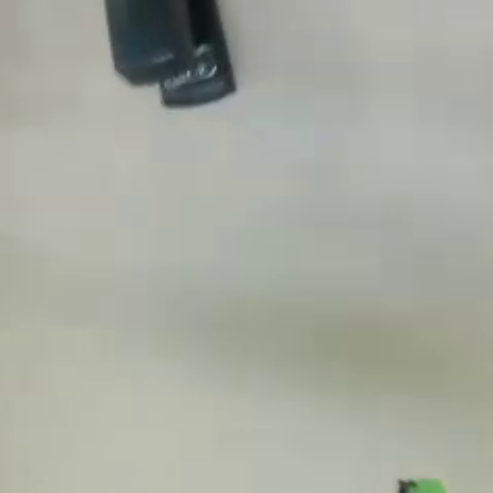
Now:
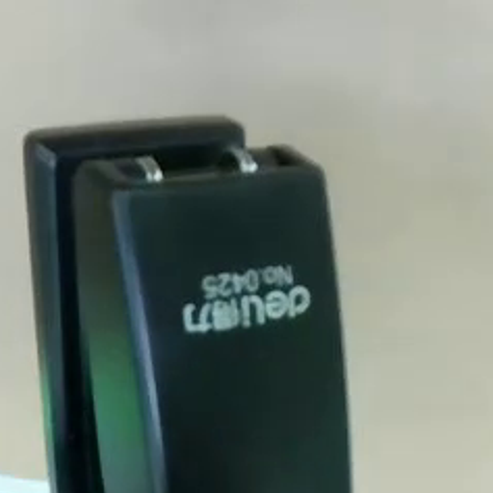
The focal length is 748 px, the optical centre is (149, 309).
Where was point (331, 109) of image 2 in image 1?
out of view
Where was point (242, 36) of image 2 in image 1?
[395, 441]
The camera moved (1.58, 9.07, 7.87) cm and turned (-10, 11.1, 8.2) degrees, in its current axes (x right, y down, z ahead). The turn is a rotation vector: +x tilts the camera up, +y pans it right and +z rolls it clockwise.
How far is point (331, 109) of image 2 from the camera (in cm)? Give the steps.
Same point in image 1: out of view, so can't triangulate
Estimated depth ≈ 26.9 cm
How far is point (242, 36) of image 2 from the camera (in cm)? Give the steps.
Same point in image 1: (395, 441)
Lens distortion: too large to triangulate
Estimated depth ≈ 26.2 cm
